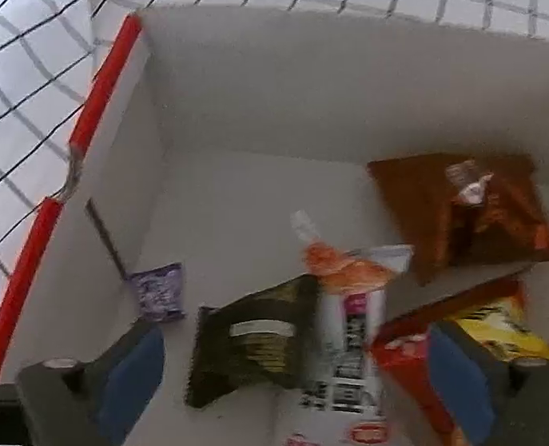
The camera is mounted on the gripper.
Query: How far from the camera would you say the cardboard box at (383, 49) is in centimetres? Digits only.
Result: 29.1
Query: How far from the camera would you say the white pouch at (344, 424) is in centimetres? Digits only.
Result: 25.1
Query: How far from the camera would you say point (205, 332) is in centimetres? Digits only.
Result: 28.1
Query: How far from the camera would you say the small purple sweet at (157, 292) is in centimetres? Digits only.
Result: 31.2
Query: How far from the camera would you say the black packet at (252, 348) is in centimetres? Digits only.
Result: 25.9
